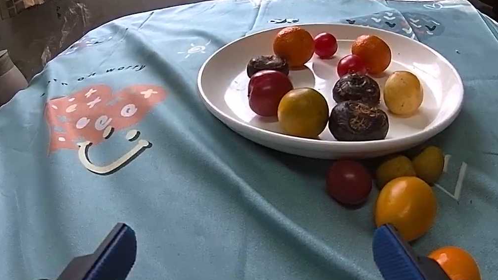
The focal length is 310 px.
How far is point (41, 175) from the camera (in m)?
0.23
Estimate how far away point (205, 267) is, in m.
0.16
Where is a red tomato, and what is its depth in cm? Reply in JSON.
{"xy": [348, 181], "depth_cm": 18.2}
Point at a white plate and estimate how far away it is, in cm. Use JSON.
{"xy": [221, 76], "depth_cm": 31.1}
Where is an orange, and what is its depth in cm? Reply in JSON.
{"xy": [406, 204], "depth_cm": 14.9}
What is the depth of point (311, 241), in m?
0.17
